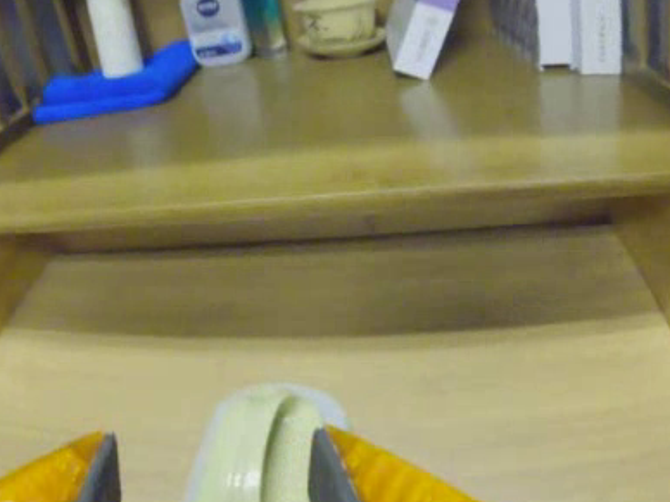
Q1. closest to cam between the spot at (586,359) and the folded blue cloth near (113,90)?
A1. Looking at the spot at (586,359) and the folded blue cloth near (113,90), the camera sits closer to the spot at (586,359).

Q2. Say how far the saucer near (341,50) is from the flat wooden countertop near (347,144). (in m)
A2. Going straight from the saucer near (341,50) to the flat wooden countertop near (347,144) covers 0.209 m.

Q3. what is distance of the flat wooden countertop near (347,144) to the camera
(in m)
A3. From the viewpoint of this photo, the flat wooden countertop near (347,144) is 0.331 m away.

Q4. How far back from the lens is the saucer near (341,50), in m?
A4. Measured from the camera, the saucer near (341,50) is 0.488 m away.

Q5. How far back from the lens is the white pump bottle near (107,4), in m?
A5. The z-distance from the camera to the white pump bottle near (107,4) is 0.481 m.

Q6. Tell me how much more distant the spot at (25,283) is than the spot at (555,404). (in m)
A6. The extra depth of the spot at (25,283) over the spot at (555,404) is 0.125 m.

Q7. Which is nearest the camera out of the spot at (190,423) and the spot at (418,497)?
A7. In the depth comparison of the spot at (190,423) and the spot at (418,497), the closer one is the spot at (418,497).

